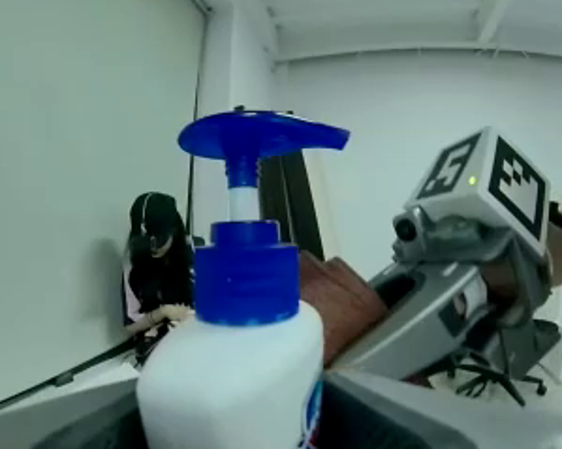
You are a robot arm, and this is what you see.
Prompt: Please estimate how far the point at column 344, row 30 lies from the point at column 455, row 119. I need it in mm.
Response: approx 1297 mm

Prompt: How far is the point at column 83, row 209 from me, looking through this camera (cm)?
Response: Maybe 92.0 cm.

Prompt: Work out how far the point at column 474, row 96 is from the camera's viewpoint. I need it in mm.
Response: 2243 mm, roughly.

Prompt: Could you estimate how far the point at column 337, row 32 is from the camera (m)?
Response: Looks like 2.427 m.

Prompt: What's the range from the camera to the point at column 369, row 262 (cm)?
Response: It's roughly 241.7 cm from the lens.

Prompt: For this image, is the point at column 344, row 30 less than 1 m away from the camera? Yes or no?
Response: No

